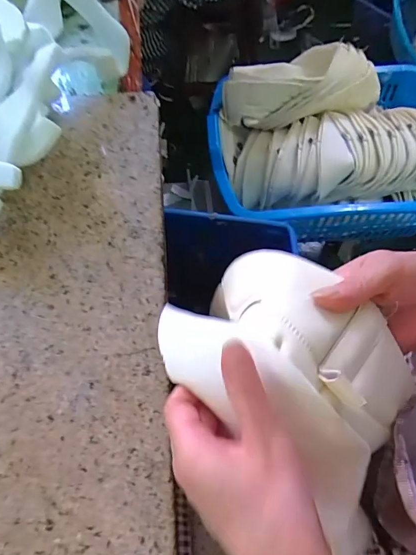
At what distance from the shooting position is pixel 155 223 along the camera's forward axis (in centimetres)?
33.0

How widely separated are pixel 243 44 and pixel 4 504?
5.573ft

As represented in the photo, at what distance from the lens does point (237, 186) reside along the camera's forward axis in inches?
34.21

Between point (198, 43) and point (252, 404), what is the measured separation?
119.5 cm

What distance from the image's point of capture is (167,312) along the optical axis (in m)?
0.284

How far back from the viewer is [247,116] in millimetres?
817

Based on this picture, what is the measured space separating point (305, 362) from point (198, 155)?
1168 millimetres

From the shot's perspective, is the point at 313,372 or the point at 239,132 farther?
the point at 239,132

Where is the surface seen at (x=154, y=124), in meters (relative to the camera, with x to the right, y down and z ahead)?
(-0.050, -0.141, 0.381)

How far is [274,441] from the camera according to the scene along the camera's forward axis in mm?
179

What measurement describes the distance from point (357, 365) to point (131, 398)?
150 mm

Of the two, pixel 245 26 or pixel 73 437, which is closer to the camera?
pixel 73 437

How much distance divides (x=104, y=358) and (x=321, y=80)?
714mm

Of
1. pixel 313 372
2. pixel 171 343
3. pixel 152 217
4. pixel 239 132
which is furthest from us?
pixel 239 132

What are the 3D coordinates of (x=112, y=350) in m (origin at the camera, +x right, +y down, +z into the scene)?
(-0.069, 0.054, 0.280)

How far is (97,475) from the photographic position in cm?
24.1

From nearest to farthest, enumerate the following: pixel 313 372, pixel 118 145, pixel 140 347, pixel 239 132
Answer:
pixel 313 372 < pixel 140 347 < pixel 118 145 < pixel 239 132

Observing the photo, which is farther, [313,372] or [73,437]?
[73,437]

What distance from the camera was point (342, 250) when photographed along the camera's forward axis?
1123 millimetres

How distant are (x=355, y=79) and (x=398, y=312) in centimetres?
68.8

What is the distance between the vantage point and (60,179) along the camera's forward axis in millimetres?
350

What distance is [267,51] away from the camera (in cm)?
164.1

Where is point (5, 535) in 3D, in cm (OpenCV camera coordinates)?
(-12.2, 15.7, 22.7)
